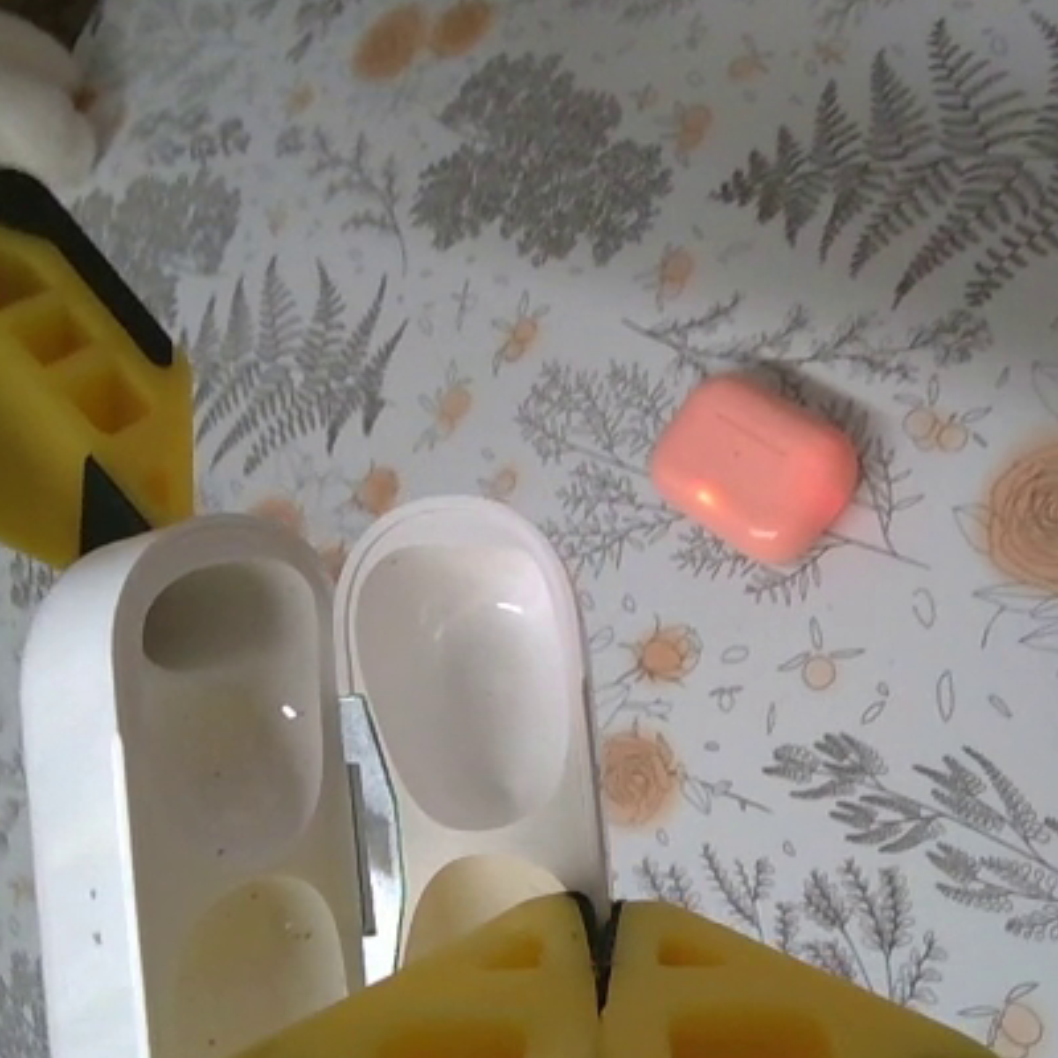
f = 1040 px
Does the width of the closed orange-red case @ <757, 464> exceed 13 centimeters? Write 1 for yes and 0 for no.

0

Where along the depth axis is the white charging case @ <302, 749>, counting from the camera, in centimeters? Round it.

9 centimeters

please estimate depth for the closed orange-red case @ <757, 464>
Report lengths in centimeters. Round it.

29 centimeters

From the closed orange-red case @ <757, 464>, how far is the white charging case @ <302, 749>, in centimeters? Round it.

22 centimeters

